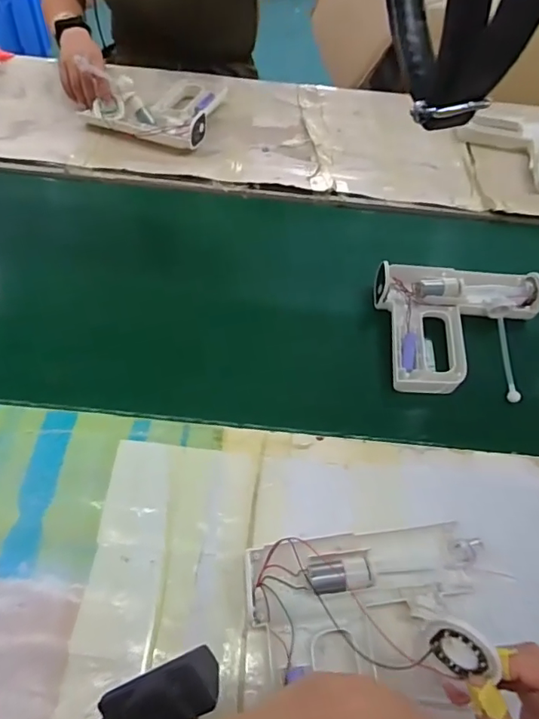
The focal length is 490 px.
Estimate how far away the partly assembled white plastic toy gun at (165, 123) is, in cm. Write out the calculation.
Endpoints: (81, 112), (207, 131)
True span ≈ 22.0 cm
Span in the image = √((207 − 81)² + (131 − 112)²) = 127 px
Distance = focal length × true span ÷ span in the image = 490 × 22.0 ÷ 127 = 84.9 cm
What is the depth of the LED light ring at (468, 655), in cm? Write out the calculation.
Endpoints: (429, 651), (497, 651)
True span ≈ 4.3 cm
Span in the image = 497 − 429 = 68 px
Distance = focal length × true span ÷ span in the image = 490 × 4.3 ÷ 68 = 31.0 cm
